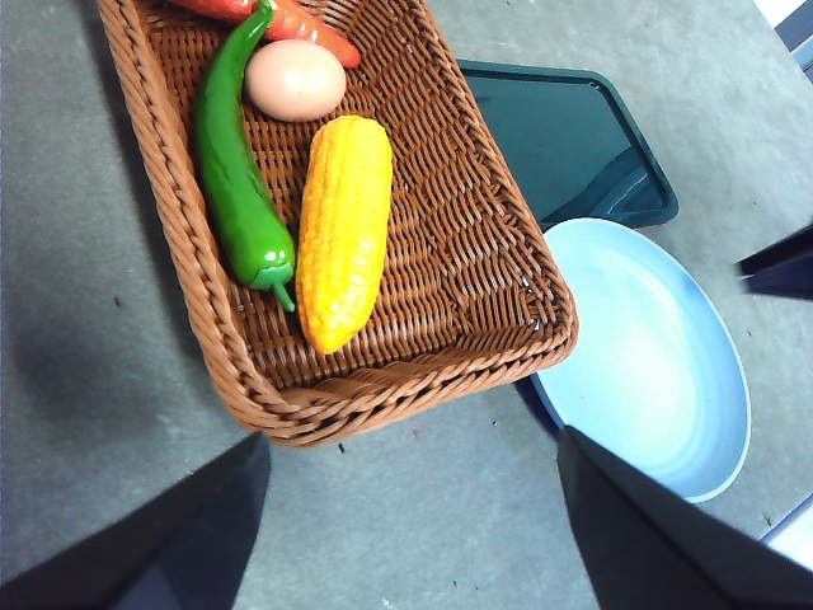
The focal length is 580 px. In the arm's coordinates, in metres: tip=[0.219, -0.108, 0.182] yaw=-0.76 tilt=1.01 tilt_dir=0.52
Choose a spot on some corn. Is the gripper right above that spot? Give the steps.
Corn: pixel (346, 200)
Where the gripper would land: (256, 573)
Error right in the picture ≈ 0.006 m
Error up in the picture ≈ 0.161 m
Picture right, in the arm's axes = (cos(yaw), sin(yaw)) = (cos(-0.76), sin(-0.76)) = (0.725, -0.689)
Picture up, in the arm's axes = (-sin(yaw), cos(yaw)) = (0.689, 0.725)
Move = error right * picture right + error up * picture up = 0.006 * (0.725, -0.689) + 0.161 * (0.689, 0.725) = (0.115, 0.113) m
Target = tip + move = (0.219, -0.108) + (0.115, 0.113) = (0.334, 0.005) m
Length of the move = sqrt(0.115^2 + 0.113^2) = 0.161 m
Lined up (within 0.02 m)? 0.161 >= 0.02, so no
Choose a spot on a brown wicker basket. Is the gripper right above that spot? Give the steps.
Brown wicker basket: pixel (475, 311)
Where the gripper would land: (256, 573)
Error right in the picture ≈ 0.101 m
Error up in the picture ≈ 0.142 m
Picture right, in the arm's axes = (cos(yaw), sin(yaw)) = (cos(-0.76), sin(-0.76)) = (0.725, -0.689)
Picture up, in the arm's axes = (-sin(yaw), cos(yaw)) = (0.689, 0.725)
Move = error right * picture right + error up * picture up = 0.101 * (0.725, -0.689) + 0.142 * (0.689, 0.725) = (0.171, 0.033) m
Target = tip + move = (0.219, -0.108) + (0.171, 0.033) = (0.390, -0.075) m
Length of the move = sqrt(0.171^2 + 0.033^2) = 0.174 m
Lined up (within 0.02 m)? 0.174 >= 0.02, so no
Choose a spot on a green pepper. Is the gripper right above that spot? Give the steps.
Green pepper: pixel (255, 240)
Where the gripper would land: (256, 573)
Error right in the picture ≈ -0.032 m
Error up in the picture ≈ 0.130 m
Picture right, in the arm's axes = (cos(yaw), sin(yaw)) = (cos(-0.76), sin(-0.76)) = (0.725, -0.689)
Picture up, in the arm's axes = (-sin(yaw), cos(yaw)) = (0.689, 0.725)
Move = error right * picture right + error up * picture up = -0.032 * (0.725, -0.689) + 0.130 * (0.689, 0.725) = (0.066, 0.116) m
Target = tip + move = (0.219, -0.108) + (0.066, 0.116) = (0.285, 0.008) m
Length of the move = sqrt(0.066^2 + 0.116^2) = 0.133 m
Lined up (within 0.02 m)? 0.133 >= 0.02, so no
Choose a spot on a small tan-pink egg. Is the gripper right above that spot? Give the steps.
Small tan-pink egg: pixel (295, 76)
Where the gripper would land: (256, 573)
Error right in the picture ≈ -0.029 m (measured in the arm's xy plane; from this camera angle, the point appears right of the landing spot)
Error up in the picture ≈ 0.241 m
Picture right, in the arm's axes = (cos(yaw), sin(yaw)) = (cos(-0.76), sin(-0.76)) = (0.725, -0.689)
Picture up, in the arm's axes = (-sin(yaw), cos(yaw)) = (0.689, 0.725)
Move = error right * picture right + error up * picture up = -0.029 * (0.725, -0.689) + 0.241 * (0.689, 0.725) = (0.145, 0.195) m
Target = tip + move = (0.219, -0.108) + (0.145, 0.195) = (0.364, 0.087) m
Length of the move = sqrt(0.145^2 + 0.195^2) = 0.243 m
Lined up (within 0.02 m)? 0.243 >= 0.02, so no
